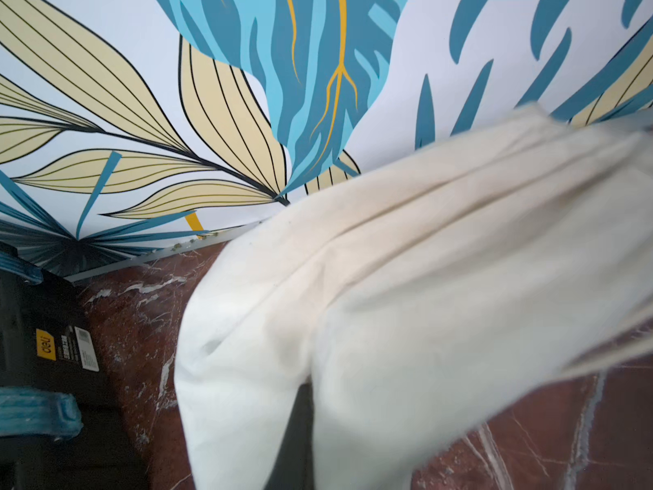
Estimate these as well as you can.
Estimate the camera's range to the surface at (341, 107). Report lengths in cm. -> The surface at (341, 107) sits about 27.6 centimeters away.
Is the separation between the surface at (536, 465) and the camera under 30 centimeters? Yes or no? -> yes
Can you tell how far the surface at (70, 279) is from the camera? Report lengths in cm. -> 47.5 centimeters, roughly.
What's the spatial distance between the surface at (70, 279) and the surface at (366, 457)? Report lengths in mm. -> I'd say 591 millimeters.
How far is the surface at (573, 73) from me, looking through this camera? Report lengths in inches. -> Depth: 10.2 inches.
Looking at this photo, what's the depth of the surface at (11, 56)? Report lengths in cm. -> Depth: 22.6 centimeters.
